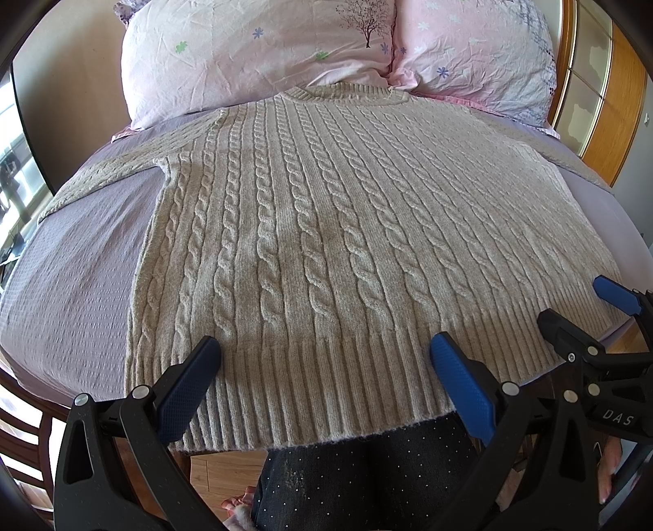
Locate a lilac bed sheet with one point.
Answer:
(82,265)

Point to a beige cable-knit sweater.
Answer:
(326, 228)

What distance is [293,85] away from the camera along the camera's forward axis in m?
0.363

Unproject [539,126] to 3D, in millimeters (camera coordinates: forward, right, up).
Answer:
(404, 440, 317)

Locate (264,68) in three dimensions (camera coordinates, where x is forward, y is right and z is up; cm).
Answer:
(33.2, -10.1, 31.6)

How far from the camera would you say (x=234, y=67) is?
320mm

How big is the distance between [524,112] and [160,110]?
717mm

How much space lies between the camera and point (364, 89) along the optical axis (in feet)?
1.202

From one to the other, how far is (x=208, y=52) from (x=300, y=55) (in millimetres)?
144

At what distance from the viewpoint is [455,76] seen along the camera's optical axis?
0.380 meters

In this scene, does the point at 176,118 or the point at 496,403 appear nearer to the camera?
the point at 496,403

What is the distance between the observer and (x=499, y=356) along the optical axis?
0.101m

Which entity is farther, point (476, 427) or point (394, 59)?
point (394, 59)

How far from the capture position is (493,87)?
0.388 metres

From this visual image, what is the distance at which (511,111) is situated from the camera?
1.407ft

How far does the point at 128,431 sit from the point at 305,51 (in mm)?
471

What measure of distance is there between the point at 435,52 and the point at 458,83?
0.265ft

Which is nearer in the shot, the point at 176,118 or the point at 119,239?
the point at 119,239

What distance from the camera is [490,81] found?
377 millimetres
